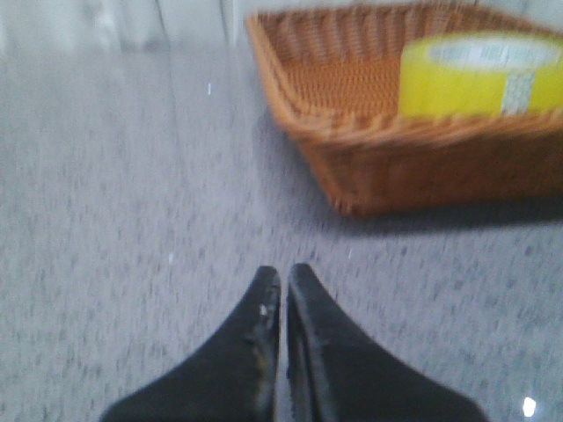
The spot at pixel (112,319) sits 18.1 centimeters from the camera.
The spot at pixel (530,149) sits 19.8 centimeters from the camera.
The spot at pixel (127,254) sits 21.6 centimeters from the camera.
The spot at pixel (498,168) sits 21.0 centimeters from the camera.
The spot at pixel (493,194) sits 23.1 centimeters from the camera.
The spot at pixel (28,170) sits 29.5 centimeters from the camera.
